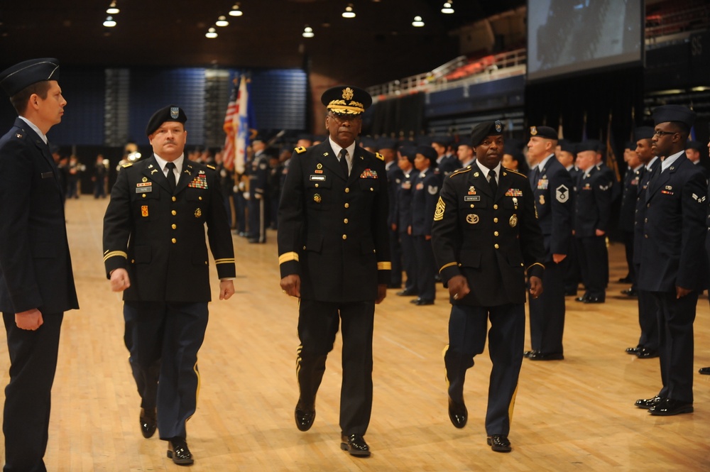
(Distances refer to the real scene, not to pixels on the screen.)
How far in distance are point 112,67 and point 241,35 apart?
16.7ft

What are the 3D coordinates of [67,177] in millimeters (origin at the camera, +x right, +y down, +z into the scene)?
(-8340, -1707, 26203)

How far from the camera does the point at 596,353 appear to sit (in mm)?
6395

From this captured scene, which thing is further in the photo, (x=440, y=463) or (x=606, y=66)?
(x=606, y=66)

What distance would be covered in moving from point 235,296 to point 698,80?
8.26 meters

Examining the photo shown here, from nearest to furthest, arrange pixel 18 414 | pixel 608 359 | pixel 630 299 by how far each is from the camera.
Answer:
pixel 18 414
pixel 608 359
pixel 630 299

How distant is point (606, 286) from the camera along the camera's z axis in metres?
9.18

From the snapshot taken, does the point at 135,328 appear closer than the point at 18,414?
No

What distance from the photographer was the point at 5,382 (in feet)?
17.4

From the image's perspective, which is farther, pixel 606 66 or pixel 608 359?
pixel 606 66

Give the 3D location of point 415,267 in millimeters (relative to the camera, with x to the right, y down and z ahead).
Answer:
(619, 326, 9219)

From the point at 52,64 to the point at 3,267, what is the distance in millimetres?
789

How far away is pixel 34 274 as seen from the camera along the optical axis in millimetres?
3164

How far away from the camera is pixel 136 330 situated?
388cm

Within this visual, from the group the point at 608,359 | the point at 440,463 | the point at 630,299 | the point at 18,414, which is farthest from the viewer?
the point at 630,299

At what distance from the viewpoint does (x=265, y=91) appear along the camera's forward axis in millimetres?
29312

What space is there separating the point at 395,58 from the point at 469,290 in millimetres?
25382

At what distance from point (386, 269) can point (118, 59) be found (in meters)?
26.3

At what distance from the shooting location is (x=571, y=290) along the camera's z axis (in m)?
9.38

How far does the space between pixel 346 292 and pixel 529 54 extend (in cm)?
1277

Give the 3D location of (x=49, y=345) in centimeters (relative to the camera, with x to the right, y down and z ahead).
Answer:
(-110, 39, 326)

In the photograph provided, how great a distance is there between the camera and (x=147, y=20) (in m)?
25.7

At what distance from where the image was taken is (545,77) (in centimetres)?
1536
